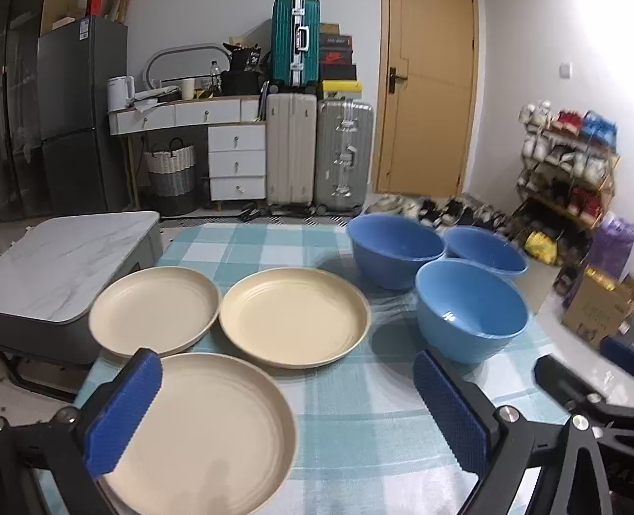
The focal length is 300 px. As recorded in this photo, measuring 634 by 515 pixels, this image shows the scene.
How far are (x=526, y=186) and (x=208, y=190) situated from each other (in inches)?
80.31

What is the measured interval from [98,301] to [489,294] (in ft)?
1.89

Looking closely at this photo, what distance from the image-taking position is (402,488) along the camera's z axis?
0.21 metres

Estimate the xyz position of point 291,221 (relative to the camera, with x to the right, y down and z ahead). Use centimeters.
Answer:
(-15.1, -21.7, 178.7)

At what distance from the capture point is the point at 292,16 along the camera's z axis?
4.329 ft

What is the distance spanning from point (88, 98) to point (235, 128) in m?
0.99

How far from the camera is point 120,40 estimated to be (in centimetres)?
135.4

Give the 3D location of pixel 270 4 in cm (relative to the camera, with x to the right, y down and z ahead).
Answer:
(-27.5, -179.3, 154.2)

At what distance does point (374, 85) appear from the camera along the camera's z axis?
1992mm

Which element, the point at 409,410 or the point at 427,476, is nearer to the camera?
the point at 427,476

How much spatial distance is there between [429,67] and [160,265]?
2448 millimetres

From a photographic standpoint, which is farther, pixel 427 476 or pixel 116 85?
pixel 116 85

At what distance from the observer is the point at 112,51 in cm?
129.3

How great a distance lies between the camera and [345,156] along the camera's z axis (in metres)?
1.74

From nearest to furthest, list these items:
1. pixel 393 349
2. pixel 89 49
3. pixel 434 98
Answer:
pixel 393 349 < pixel 89 49 < pixel 434 98

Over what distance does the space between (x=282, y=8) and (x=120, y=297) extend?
69.46 inches

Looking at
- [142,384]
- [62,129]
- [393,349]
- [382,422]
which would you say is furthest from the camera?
[62,129]

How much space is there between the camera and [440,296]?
410mm

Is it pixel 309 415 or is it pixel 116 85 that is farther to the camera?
pixel 116 85

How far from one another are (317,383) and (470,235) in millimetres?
412

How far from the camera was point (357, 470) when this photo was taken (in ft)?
0.74

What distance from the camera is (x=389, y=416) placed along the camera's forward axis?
0.926ft

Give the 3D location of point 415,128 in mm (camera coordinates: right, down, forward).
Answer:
(823, -1042, 2205)
